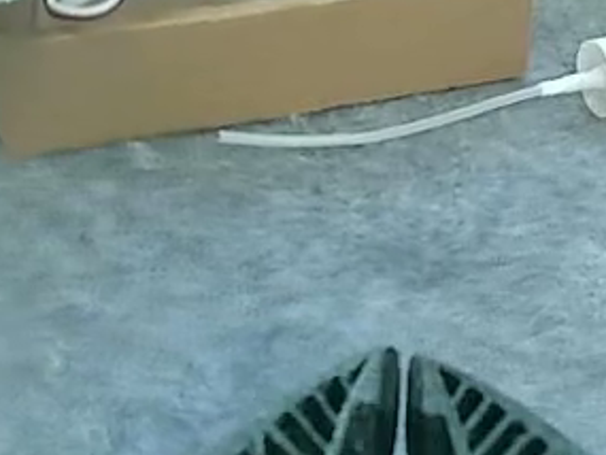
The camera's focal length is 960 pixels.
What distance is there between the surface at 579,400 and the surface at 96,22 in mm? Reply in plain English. Straight line: 152mm.
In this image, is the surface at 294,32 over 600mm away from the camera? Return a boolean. False
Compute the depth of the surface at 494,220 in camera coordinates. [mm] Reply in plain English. Roughly 252mm.
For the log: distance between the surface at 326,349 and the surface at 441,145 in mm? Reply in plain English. My estimate is 74mm.
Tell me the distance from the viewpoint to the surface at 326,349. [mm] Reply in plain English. It's roughly 233mm from the lens.
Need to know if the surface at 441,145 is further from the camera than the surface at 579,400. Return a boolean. True
